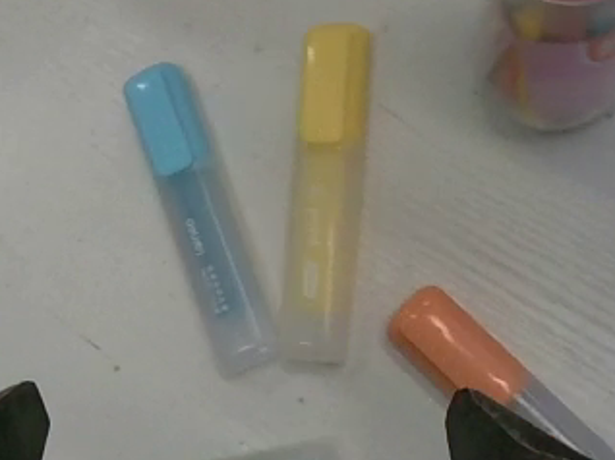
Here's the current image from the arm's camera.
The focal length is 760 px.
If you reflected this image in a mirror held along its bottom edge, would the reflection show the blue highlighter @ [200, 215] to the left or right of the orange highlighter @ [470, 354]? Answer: left
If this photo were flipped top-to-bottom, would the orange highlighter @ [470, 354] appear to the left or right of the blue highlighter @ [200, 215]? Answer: right
